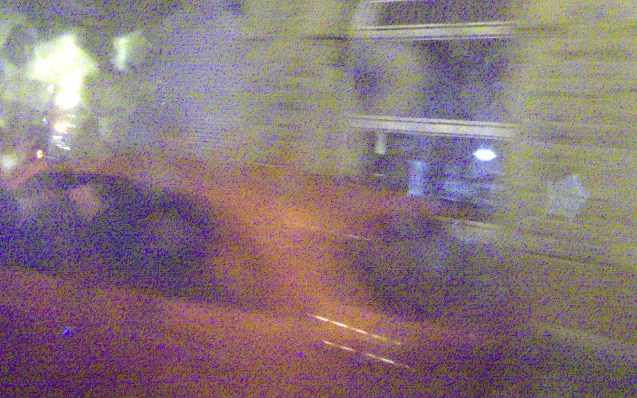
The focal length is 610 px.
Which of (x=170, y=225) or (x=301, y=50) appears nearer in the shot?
(x=170, y=225)

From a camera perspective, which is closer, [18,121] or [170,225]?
[170,225]

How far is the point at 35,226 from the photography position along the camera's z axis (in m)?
2.59

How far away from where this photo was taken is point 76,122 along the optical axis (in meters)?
9.19

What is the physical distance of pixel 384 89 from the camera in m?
6.71

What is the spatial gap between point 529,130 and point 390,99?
6.37 feet

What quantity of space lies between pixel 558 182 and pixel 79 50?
714 cm

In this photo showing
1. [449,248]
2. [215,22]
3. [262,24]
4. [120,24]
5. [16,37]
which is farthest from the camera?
[16,37]

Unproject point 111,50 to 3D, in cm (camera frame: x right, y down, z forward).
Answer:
(-280, -196, 872)

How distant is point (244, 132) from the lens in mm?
7214

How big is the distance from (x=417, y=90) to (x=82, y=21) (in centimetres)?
971

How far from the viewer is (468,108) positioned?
16992 mm

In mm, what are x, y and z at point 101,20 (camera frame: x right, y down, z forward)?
(-2903, -2333, 8638)

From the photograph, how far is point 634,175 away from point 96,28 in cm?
709

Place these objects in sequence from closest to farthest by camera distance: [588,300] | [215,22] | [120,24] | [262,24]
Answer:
1. [588,300]
2. [262,24]
3. [215,22]
4. [120,24]

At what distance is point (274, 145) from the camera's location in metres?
6.86

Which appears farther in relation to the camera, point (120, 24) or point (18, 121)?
point (18, 121)

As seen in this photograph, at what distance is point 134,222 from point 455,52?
14.4 feet

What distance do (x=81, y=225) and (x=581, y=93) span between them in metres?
4.02

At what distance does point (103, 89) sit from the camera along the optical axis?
8835mm

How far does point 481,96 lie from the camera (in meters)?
16.7

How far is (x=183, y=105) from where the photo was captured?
8.29 meters

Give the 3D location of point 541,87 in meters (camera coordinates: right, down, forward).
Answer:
(1.93, -0.93, 5.06)
